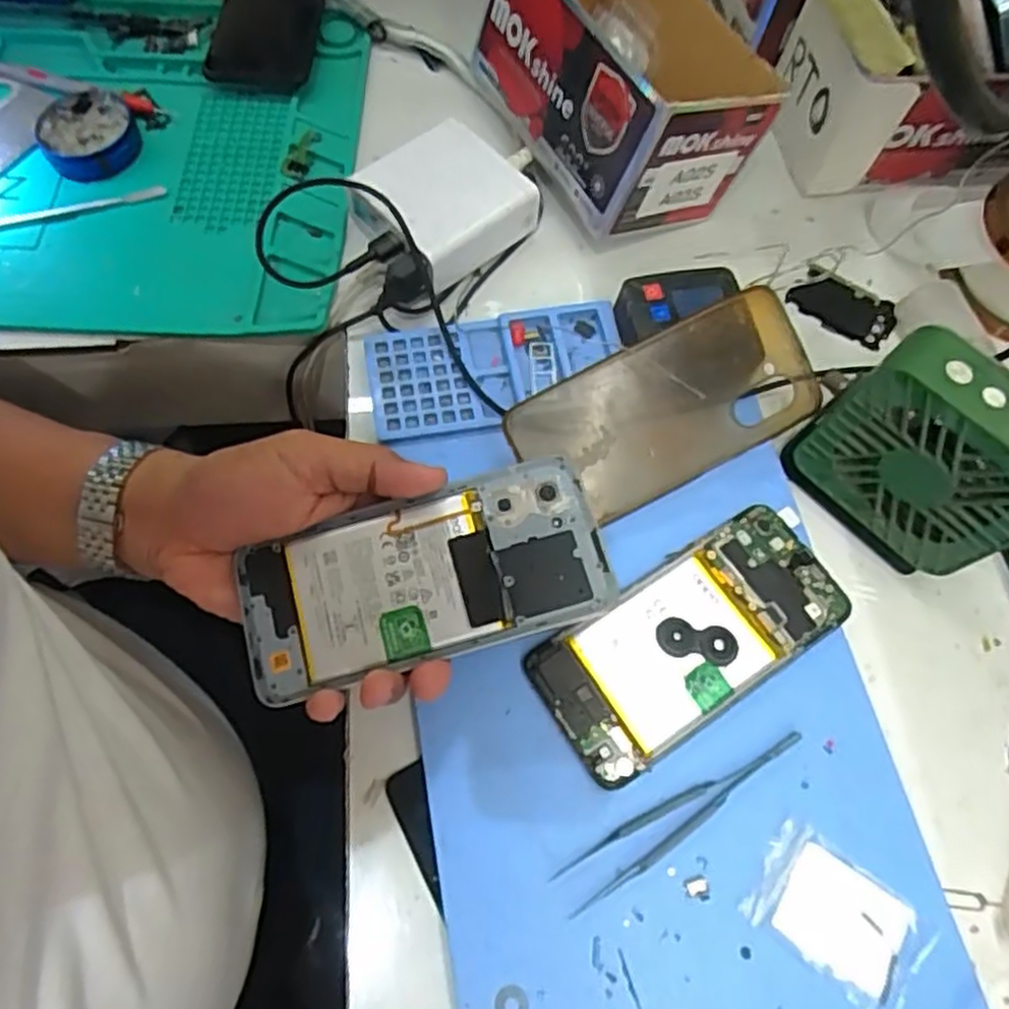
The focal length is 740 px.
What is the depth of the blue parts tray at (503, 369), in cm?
43.5
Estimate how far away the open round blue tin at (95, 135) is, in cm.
49.7
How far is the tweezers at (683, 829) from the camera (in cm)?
33.7
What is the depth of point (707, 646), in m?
0.363
